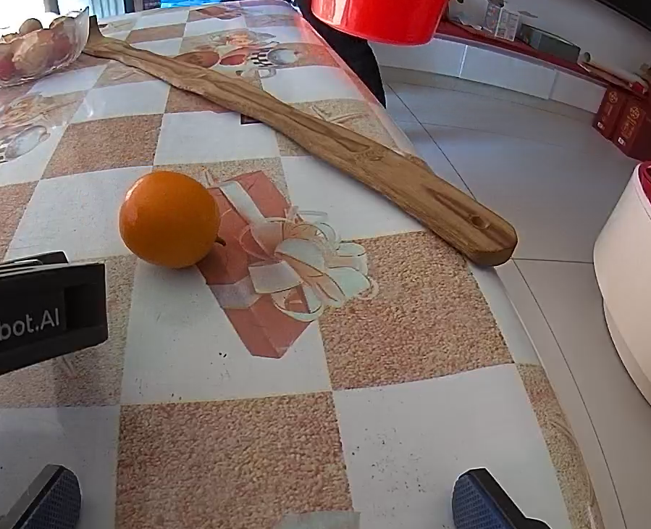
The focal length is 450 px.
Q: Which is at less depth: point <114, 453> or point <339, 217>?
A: point <114, 453>
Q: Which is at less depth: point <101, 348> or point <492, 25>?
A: point <101, 348>
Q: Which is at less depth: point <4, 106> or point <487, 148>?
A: point <4, 106>
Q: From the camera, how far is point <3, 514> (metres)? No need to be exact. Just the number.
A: 0.08
